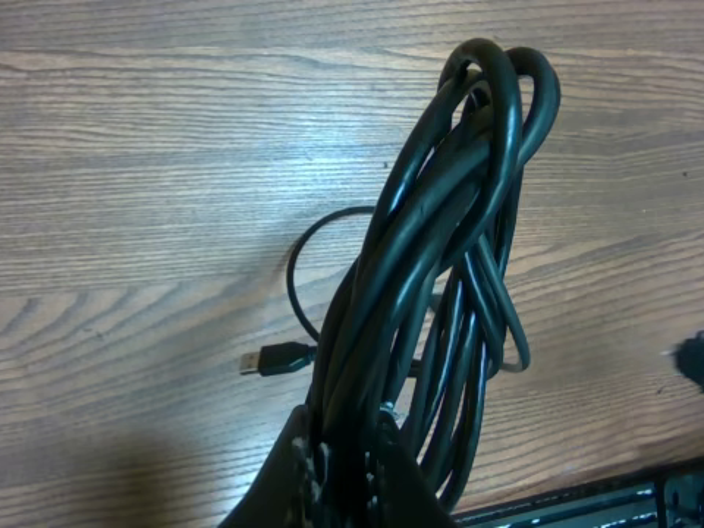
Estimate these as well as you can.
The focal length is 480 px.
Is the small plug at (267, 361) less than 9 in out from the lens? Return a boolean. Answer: False
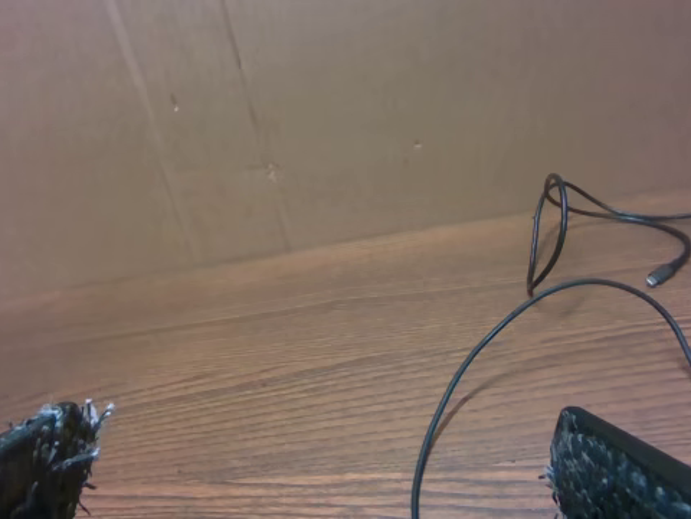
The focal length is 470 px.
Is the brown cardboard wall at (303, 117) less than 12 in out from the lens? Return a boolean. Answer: False
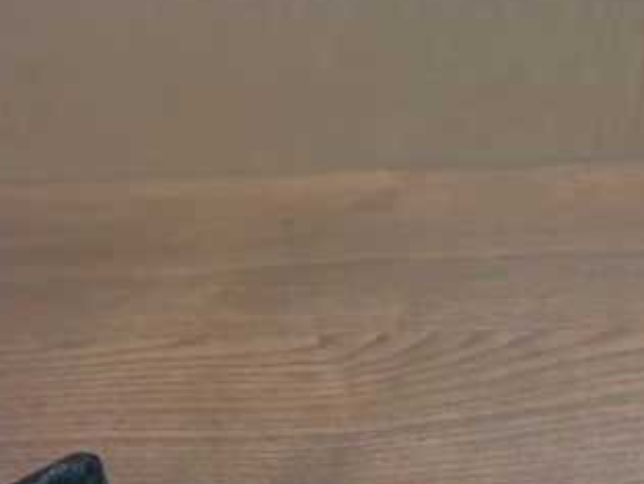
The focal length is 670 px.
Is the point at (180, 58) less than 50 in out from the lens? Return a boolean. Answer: True
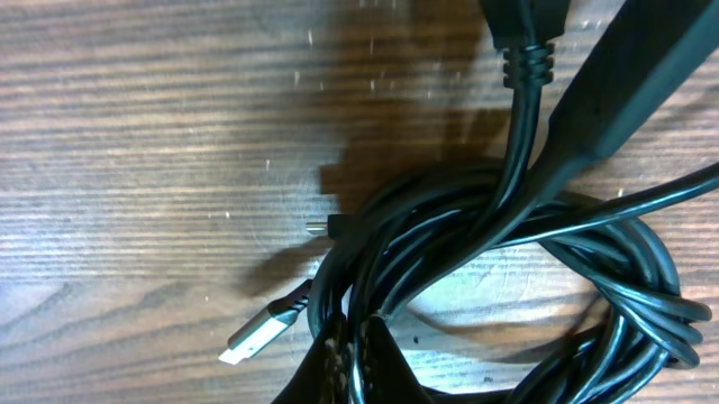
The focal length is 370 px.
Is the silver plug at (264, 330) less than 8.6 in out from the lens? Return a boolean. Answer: True
